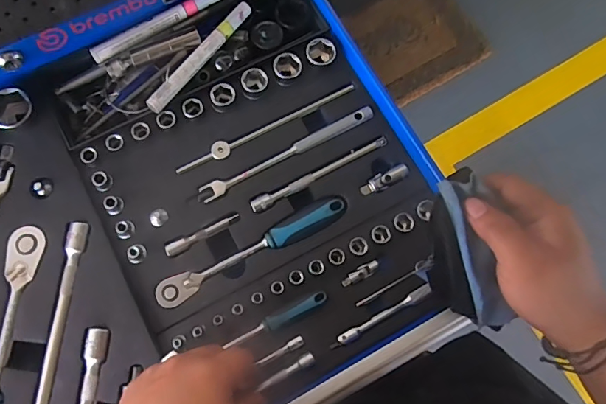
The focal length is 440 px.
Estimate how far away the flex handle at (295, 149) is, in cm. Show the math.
Opposite edges: (199, 197), (372, 111)
Real size ≈ 18.5 cm
Size in the image = sqrt((372 - 199)^2 + (197 - 111)^2) = 193 px
Depth = focal length * real size / size in the image = 440 * 18.5 / 193 = 42.2 cm
